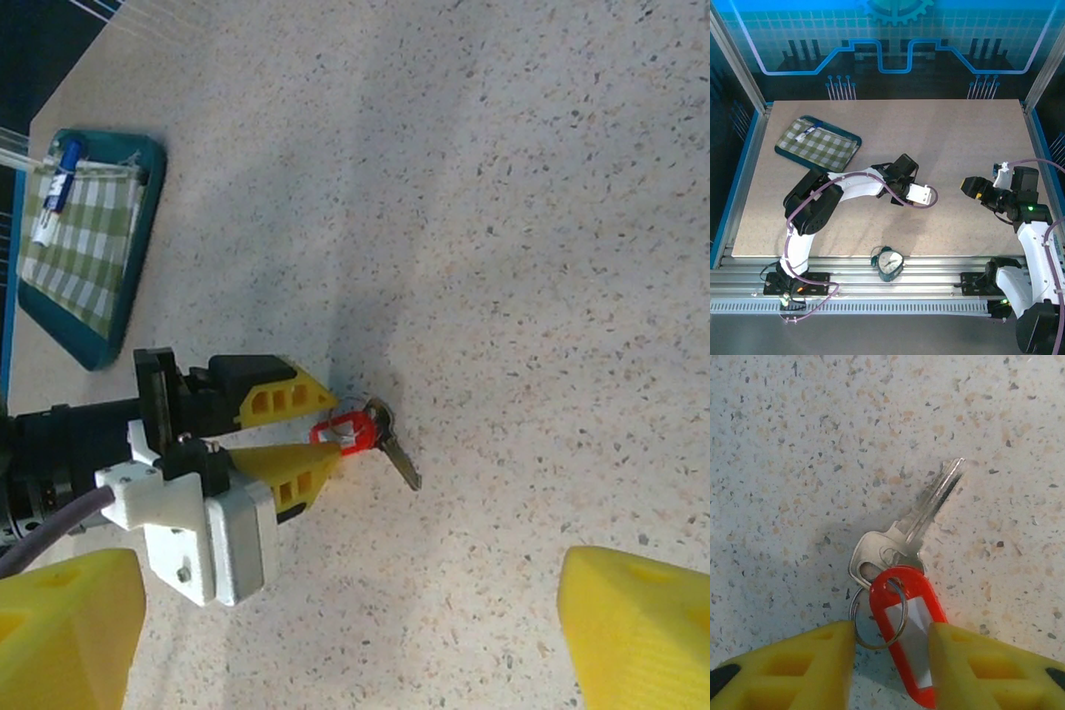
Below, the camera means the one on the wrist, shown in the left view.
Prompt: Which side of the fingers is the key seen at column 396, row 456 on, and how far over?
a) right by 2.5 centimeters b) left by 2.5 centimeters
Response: a)

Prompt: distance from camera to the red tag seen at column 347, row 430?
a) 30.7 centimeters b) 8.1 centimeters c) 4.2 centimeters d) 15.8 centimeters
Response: a)

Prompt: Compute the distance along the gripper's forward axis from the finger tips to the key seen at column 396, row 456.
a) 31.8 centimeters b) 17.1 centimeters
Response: b)

